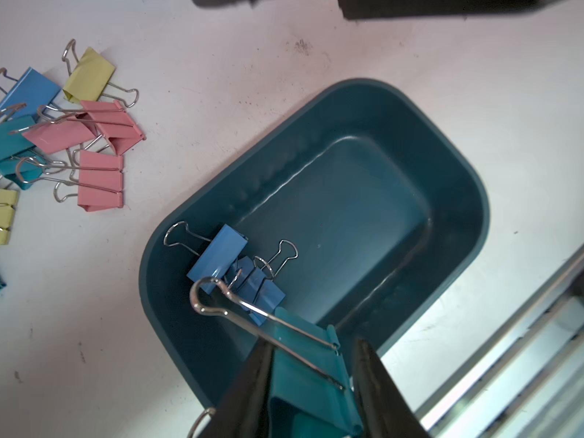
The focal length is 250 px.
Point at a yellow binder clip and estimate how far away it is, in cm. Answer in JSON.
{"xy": [88, 80], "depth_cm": 25.2}
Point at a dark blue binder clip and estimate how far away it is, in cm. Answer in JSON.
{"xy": [34, 90], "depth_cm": 25.1}
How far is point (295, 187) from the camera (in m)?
0.242
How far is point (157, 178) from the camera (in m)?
0.250
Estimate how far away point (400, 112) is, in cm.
20.1
